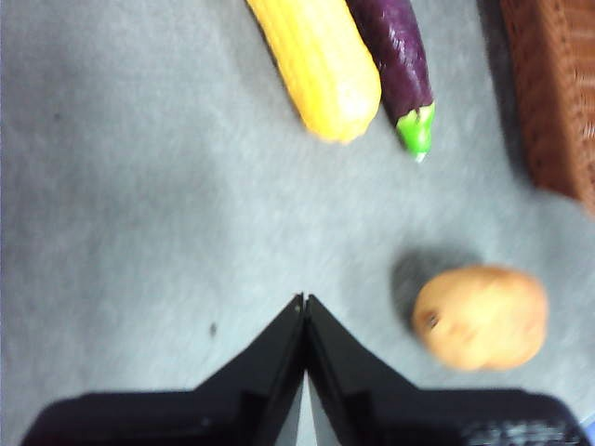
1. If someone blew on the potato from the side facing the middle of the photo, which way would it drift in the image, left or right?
right
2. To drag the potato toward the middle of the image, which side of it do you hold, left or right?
left
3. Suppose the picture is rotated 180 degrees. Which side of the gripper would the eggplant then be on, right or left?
left
